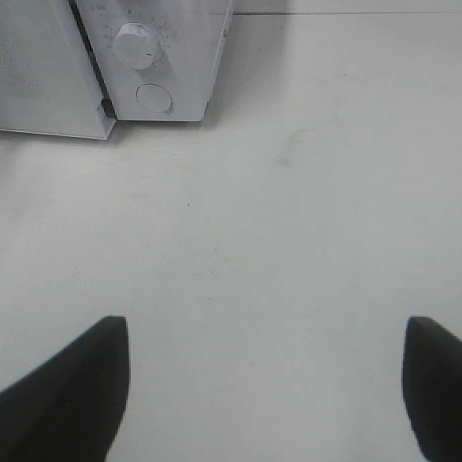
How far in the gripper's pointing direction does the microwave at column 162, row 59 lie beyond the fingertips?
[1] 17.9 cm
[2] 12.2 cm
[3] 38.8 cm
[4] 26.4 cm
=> [3] 38.8 cm
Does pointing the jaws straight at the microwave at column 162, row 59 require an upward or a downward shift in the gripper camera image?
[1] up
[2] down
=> [1] up
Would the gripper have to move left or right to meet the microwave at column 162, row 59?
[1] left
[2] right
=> [1] left
